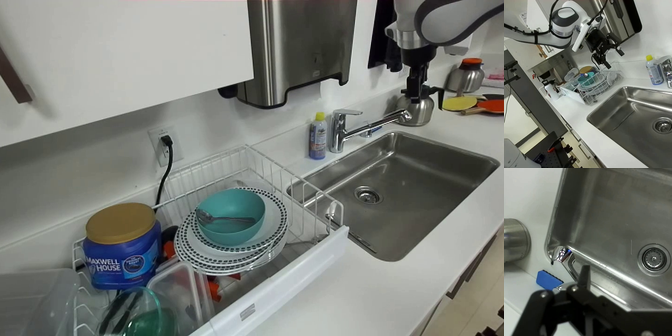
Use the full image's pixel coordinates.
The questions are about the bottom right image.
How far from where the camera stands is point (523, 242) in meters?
0.676

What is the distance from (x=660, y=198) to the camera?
55.2 centimetres

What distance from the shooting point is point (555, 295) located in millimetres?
115

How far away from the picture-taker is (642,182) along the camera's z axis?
573mm

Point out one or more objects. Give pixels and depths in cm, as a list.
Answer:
- white counter [523, 198]: 68.6 cm
- blue block [547, 280]: 64.1 cm
- shiny chrome tap [565, 257]: 40.1 cm
- rounded steel jug [506, 240]: 62.1 cm
- brushed stainless-steel sink [604, 214]: 66.9 cm

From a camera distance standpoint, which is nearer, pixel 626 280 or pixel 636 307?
pixel 636 307

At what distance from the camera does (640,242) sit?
0.616 metres

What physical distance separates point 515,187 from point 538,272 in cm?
34.1

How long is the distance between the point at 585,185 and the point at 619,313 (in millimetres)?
666

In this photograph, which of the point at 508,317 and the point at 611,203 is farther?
the point at 611,203

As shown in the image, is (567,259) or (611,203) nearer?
(567,259)

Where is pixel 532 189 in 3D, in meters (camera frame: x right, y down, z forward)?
(-0.202, -0.232, 0.656)

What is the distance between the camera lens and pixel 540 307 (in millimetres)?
98

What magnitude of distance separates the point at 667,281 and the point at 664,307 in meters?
0.093

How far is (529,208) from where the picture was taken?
678 millimetres

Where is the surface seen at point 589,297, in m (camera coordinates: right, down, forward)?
(0.001, 0.027, 0.101)

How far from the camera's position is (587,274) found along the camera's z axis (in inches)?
5.40

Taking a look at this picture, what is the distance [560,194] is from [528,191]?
131 mm
